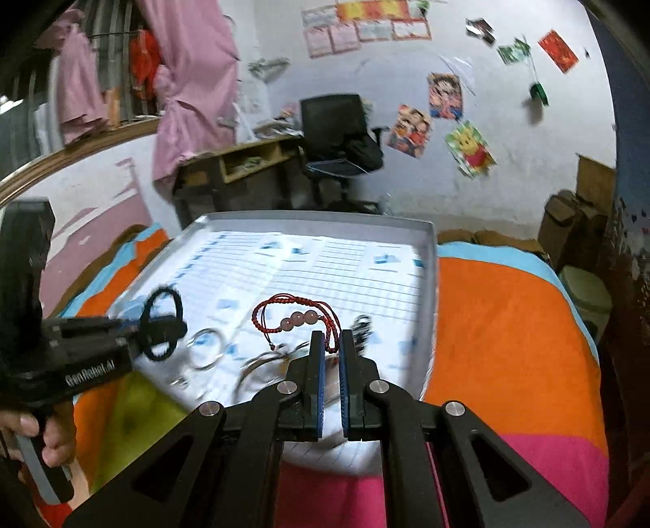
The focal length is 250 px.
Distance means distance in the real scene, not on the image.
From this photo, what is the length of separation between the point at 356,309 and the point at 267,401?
0.160 meters

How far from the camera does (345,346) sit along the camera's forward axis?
96 millimetres

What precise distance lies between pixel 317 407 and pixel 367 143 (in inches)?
59.46

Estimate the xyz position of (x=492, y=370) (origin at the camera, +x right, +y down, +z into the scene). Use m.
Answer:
(0.134, 0.078, 0.157)

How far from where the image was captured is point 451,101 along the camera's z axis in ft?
4.339

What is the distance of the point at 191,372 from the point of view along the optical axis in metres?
0.189

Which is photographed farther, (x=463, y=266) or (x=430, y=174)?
(x=430, y=174)

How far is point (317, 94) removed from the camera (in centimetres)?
160.5

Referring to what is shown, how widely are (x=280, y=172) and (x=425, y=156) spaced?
1216mm

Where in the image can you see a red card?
[557, 50]

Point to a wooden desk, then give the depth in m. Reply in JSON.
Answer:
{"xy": [240, 161], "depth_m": 1.097}

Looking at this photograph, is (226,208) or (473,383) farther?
(226,208)

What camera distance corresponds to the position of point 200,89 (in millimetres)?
1042

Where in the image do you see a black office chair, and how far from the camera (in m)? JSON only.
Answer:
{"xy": [336, 133], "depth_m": 1.515}

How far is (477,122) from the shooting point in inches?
52.27

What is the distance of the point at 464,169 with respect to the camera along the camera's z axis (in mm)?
1572

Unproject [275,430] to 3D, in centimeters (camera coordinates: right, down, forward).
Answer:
(-1.4, 4.2, 5.6)

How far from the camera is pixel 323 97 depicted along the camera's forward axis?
4.905ft

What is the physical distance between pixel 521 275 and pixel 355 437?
278mm

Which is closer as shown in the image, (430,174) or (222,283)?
(222,283)
